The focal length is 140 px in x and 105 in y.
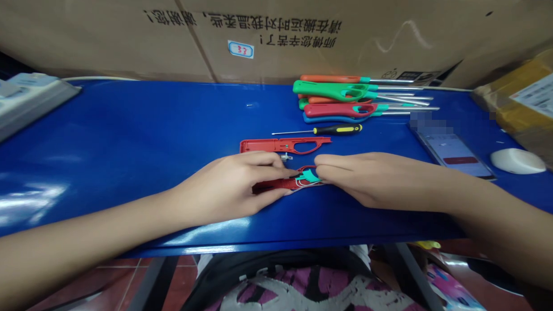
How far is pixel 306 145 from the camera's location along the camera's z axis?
0.801ft

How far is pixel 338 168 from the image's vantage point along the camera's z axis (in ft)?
0.478

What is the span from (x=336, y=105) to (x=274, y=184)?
211 millimetres

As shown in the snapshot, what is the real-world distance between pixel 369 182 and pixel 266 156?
10.8cm

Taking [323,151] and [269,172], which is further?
[323,151]

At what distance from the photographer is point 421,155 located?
0.802ft

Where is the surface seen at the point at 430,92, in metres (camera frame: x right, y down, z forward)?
(0.390, -0.211, 0.342)

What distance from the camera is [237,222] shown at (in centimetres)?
18.1

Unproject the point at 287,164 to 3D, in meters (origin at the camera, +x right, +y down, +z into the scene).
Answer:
(0.019, 0.019, 0.227)

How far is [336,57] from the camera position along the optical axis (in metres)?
0.266

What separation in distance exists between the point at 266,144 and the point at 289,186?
9.4cm

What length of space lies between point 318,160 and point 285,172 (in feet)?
0.141

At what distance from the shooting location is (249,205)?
5.82 inches

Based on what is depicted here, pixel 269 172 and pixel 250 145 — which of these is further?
pixel 250 145

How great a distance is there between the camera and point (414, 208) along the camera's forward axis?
13.1 cm

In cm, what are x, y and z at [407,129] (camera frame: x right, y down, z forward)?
(25.8, -6.9, 27.1)

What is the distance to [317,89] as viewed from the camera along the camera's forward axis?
24.6 centimetres

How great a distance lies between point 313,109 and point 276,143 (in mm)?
103

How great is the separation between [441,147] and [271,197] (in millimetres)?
314

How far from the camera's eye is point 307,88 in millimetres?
243
